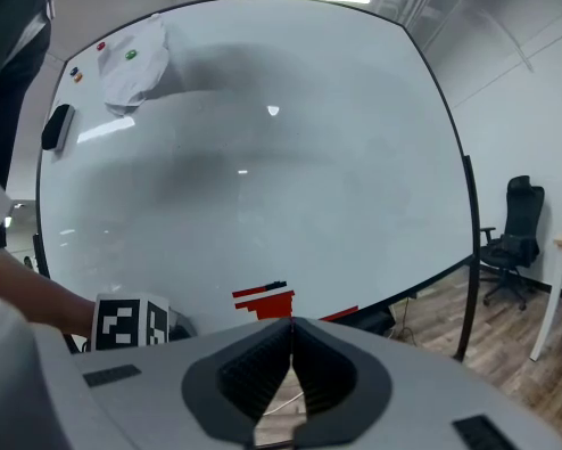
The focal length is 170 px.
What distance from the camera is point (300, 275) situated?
0.29m

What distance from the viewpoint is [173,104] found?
26.5 cm

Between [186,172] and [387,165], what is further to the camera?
[387,165]

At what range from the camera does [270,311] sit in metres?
0.28

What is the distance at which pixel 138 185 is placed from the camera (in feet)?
0.85

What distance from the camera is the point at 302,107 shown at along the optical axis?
29.4 cm

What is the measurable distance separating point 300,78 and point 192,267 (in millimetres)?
420

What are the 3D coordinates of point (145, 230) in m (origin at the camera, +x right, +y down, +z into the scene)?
(-0.239, 0.008, 0.260)

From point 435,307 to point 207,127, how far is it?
1.92 m

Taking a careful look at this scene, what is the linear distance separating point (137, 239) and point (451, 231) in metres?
0.72

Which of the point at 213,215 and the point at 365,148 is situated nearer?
the point at 213,215

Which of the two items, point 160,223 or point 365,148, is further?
point 365,148

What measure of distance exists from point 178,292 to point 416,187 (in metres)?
0.54

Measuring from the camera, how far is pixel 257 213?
0.28 metres

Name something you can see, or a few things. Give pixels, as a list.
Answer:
- white cloth (134, 62)
- black eraser (57, 125)

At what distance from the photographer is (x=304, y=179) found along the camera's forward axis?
293 mm

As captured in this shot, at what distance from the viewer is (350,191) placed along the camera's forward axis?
30.4cm

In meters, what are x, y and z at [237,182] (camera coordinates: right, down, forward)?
(-0.073, -0.070, 0.280)
